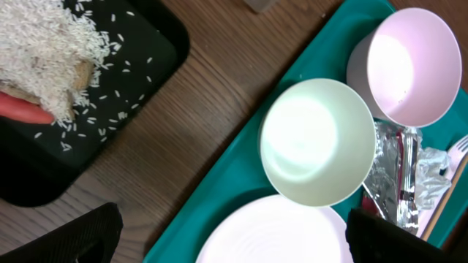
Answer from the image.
**Question:** how far is the black tray @ (41,168) away from the gripper tips
I need it in centimetres. Answer in a sentence.
**Answer:** Distance from the claw tips to the black tray @ (41,168) is estimated at 20 centimeters.

**Question:** Advance the TCP 8 centimeters along its approach direction: would it remain short of the bowl @ (317,145)? Reply YES or NO.
**Answer:** YES

**Question:** How far does the TCP still need to travel forward to reach the level of the fork, in centimetres? Answer in a sentence.
**Answer:** The remaining forward travel before the fingers are even with the fork is 20 centimeters.

**Question:** Left or right: where is the fork relative to the jaws? Answer in a sentence.
**Answer:** The lateral correction needed for the fork is to the right.

**Question:** Check whether the bowl @ (317,145) lies right of the TCP. Reply YES or NO.
**Answer:** YES

